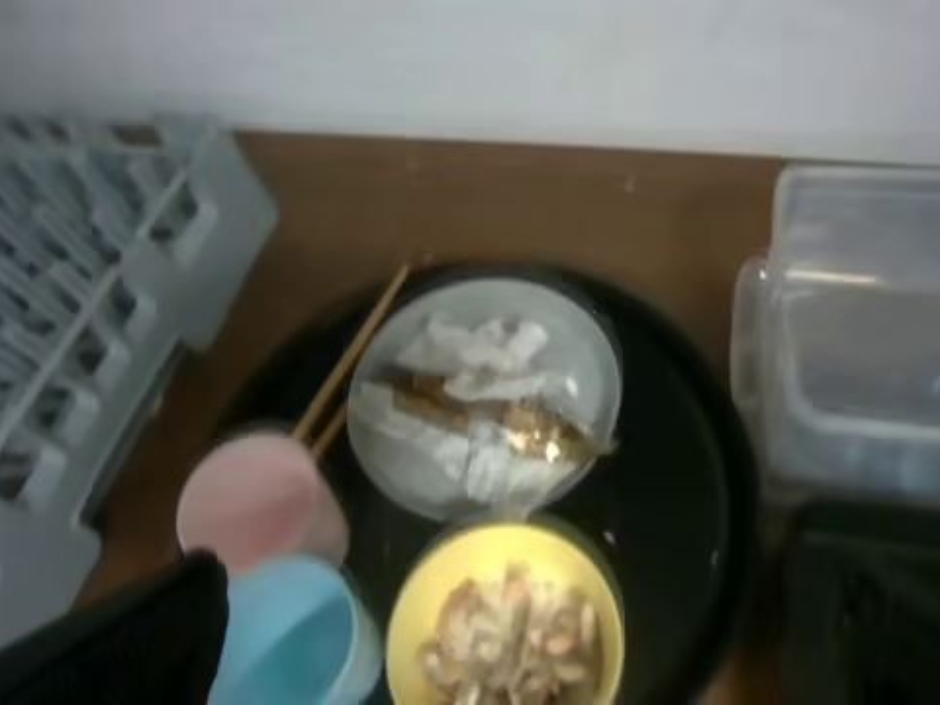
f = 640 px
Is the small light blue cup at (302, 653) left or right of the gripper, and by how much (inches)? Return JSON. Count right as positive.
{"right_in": -4.5}
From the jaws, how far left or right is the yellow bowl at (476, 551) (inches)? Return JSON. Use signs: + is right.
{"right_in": -1.1}
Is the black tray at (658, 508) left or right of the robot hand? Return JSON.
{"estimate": "right"}
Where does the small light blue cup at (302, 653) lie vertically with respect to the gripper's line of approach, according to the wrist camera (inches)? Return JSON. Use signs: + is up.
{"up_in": -7.9}
